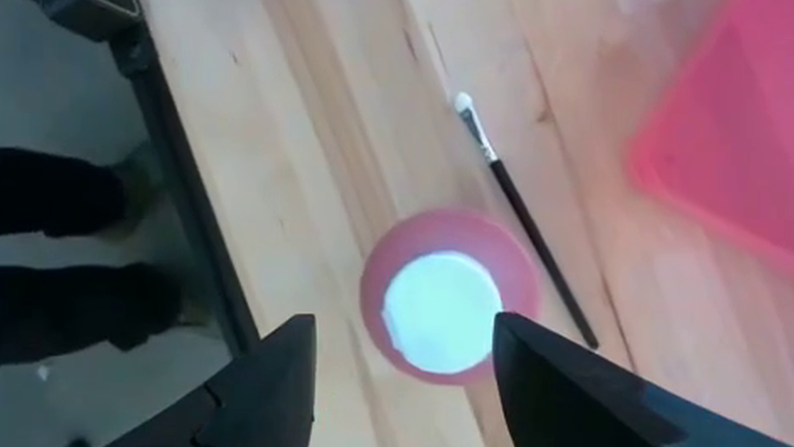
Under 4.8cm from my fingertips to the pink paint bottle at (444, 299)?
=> Yes
